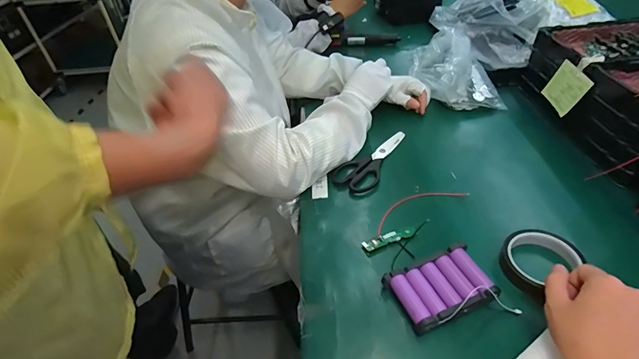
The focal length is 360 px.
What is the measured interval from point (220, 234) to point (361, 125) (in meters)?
0.394

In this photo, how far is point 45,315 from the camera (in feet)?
1.271

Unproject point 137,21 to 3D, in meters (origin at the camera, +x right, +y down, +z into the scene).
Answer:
(-0.272, -0.237, 0.534)

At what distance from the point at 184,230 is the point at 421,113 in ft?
1.870

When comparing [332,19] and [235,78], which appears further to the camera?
[332,19]

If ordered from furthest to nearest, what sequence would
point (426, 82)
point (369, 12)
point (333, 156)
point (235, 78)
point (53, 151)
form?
1. point (369, 12)
2. point (426, 82)
3. point (333, 156)
4. point (235, 78)
5. point (53, 151)

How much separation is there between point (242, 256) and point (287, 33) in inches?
24.42

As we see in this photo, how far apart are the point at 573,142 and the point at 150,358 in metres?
1.373

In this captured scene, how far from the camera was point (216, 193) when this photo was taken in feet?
2.448

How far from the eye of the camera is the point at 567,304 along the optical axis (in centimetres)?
34.6

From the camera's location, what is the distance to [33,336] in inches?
15.11

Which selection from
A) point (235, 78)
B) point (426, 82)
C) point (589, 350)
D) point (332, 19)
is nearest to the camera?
point (589, 350)

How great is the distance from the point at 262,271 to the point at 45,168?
71.1 centimetres

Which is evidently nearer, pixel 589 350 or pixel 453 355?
pixel 589 350

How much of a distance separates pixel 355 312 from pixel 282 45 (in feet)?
2.185

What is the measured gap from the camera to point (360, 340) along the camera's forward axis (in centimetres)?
40.7

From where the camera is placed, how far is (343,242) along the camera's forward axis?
0.515 metres

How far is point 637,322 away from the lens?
1.008 feet

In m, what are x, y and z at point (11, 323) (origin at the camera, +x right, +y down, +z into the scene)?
(-0.314, 0.147, 0.364)

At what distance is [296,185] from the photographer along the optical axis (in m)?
0.576

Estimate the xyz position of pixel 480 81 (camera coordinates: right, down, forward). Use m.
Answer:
(0.353, -0.214, 0.782)

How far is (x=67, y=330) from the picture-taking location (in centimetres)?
40.8

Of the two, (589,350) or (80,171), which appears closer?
(80,171)
